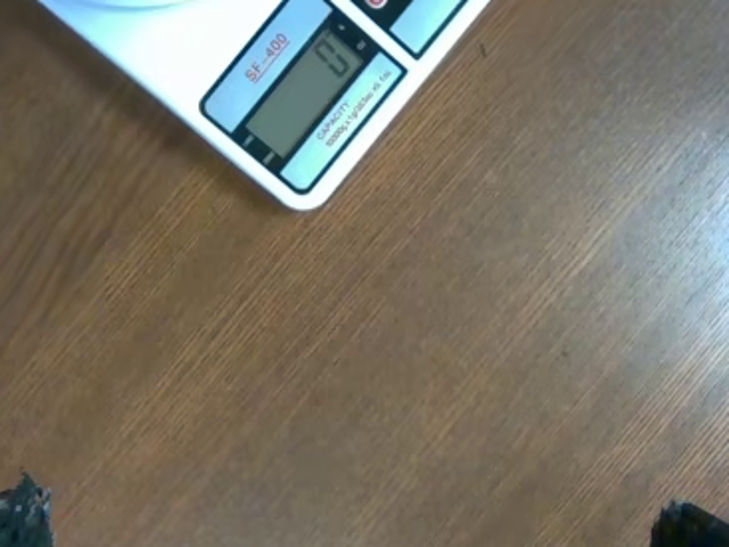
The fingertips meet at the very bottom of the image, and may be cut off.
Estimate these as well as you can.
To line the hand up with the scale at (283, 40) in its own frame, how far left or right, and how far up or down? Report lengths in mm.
left 31 millimeters, up 53 millimeters
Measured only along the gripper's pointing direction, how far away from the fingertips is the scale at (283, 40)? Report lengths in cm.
~20.6 centimeters
